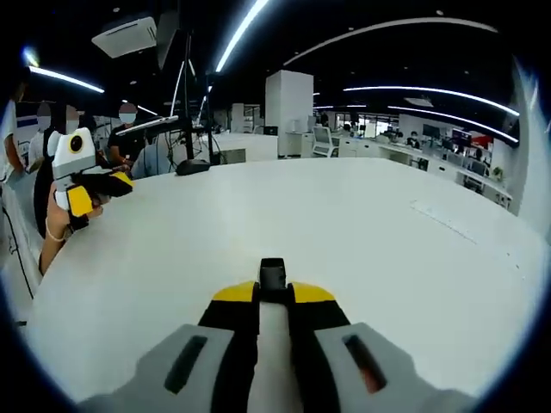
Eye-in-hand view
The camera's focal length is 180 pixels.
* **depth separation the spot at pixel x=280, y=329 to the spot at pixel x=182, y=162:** 36 centimeters
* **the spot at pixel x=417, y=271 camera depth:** 13 centimeters
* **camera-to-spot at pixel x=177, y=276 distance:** 14 centimeters
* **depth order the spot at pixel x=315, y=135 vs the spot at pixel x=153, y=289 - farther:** the spot at pixel x=315, y=135
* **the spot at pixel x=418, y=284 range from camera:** 12 centimeters
